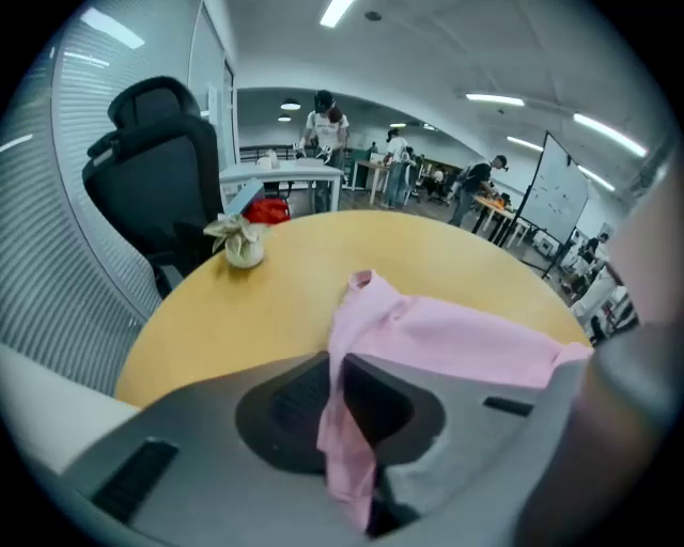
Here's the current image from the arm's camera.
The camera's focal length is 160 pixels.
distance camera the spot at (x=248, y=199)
0.543 meters
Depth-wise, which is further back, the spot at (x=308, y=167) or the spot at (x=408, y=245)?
the spot at (x=308, y=167)
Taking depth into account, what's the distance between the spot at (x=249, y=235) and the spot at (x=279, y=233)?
0.138 meters
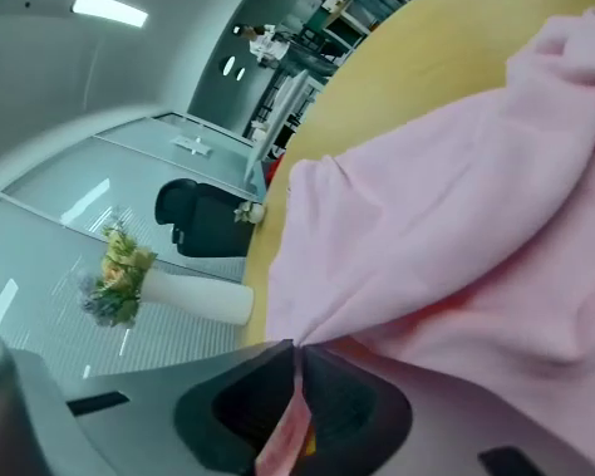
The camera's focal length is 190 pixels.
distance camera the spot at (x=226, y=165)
2.137 meters
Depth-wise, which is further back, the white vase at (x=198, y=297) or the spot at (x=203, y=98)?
the spot at (x=203, y=98)
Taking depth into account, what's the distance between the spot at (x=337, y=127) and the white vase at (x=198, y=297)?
0.432 meters
